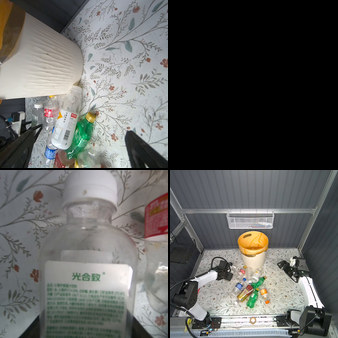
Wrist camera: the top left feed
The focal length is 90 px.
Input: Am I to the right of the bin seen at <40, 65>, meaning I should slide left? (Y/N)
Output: Y
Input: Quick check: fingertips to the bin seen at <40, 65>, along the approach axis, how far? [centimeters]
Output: 16.6 cm
